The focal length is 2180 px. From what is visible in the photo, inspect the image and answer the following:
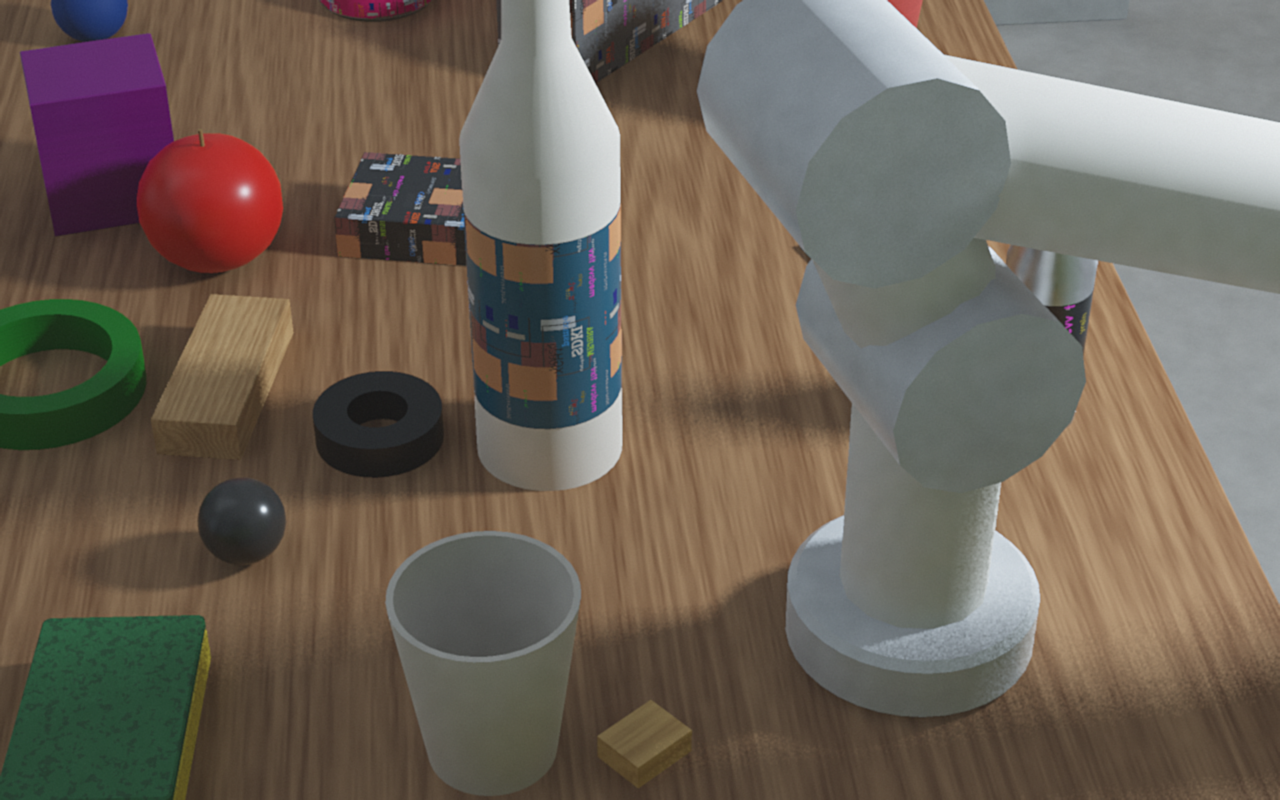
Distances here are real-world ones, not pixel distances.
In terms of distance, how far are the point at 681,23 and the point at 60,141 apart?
0.457m

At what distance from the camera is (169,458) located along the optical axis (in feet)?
3.730

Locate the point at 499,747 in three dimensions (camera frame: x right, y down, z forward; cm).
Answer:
(-6.0, 14.8, 92.4)

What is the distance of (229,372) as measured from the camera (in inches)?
45.56

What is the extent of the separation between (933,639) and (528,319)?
0.248 metres

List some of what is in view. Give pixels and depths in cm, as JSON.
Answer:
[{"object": "block", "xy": [644, 743], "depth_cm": 95.5}, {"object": "ball", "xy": [241, 521], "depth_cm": 104.2}]

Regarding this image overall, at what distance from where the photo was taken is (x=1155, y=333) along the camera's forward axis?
2.804 metres

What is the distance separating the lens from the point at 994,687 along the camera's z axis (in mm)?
984

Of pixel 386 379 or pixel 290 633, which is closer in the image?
pixel 290 633

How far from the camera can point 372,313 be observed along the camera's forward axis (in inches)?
48.94

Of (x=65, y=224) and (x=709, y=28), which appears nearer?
(x=65, y=224)

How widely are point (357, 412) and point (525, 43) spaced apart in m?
0.256

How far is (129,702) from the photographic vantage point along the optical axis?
95.6cm

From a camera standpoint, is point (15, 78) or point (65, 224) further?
point (15, 78)

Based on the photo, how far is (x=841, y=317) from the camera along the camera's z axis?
89.9cm

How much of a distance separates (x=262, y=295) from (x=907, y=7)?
16.87 inches

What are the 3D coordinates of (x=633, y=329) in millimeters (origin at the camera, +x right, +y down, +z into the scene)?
(-4, -40, 1230)

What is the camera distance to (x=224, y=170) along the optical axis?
4.042ft
